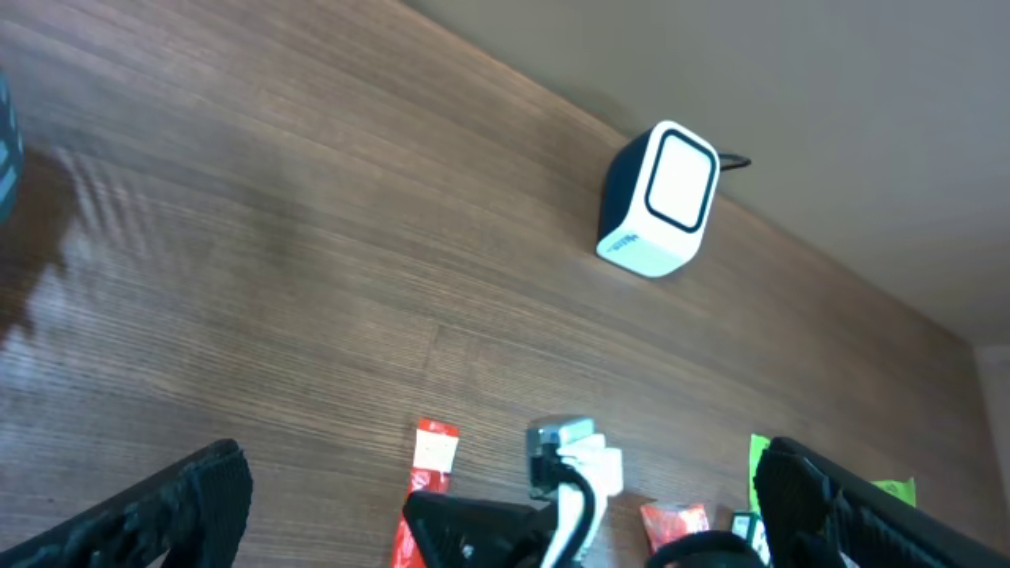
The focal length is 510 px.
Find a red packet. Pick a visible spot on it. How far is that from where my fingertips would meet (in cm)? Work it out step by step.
Where the fingertips would meet: at (500, 467), depth: about 9.5 cm
Red packet: at (671, 521), depth: about 40.7 cm
Ahead = object depth - fingertip depth = 40.7 - 9.5 = 31.2 cm
Right of the fingertips: about 13.3 cm
Down from the fingertips: about 15.5 cm
Total distance = sqrt(ahead^2 + right^2 + down^2) = sqrt(31.2^2 + 13.3^2 + 15.5^2) = 37.3 cm
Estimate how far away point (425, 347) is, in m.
0.38
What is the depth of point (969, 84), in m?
0.45
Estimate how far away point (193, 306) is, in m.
0.32
